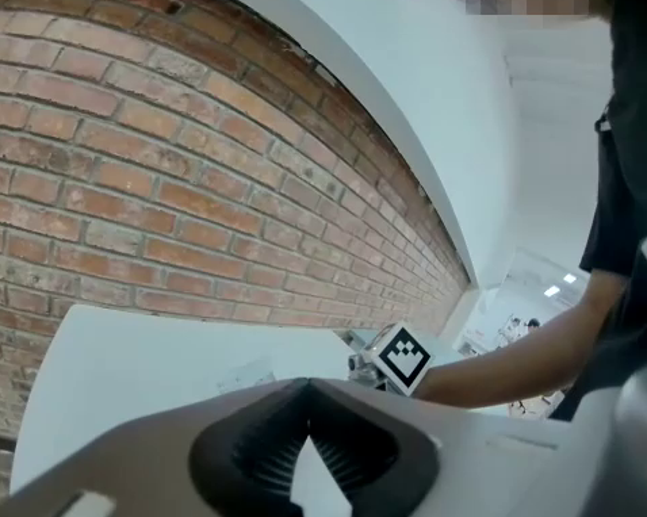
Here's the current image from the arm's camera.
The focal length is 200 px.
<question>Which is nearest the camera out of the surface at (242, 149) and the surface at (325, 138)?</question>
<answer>The surface at (242, 149).</answer>
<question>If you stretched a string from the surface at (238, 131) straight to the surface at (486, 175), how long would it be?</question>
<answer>Approx. 49.7 in.</answer>
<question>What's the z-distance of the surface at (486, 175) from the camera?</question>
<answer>Approx. 38.2 in.</answer>
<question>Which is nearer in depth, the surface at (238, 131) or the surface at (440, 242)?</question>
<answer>The surface at (238, 131).</answer>
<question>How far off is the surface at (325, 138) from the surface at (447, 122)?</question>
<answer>Approx. 16.8 in.</answer>
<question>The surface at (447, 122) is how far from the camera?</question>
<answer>Approx. 22.1 in.</answer>
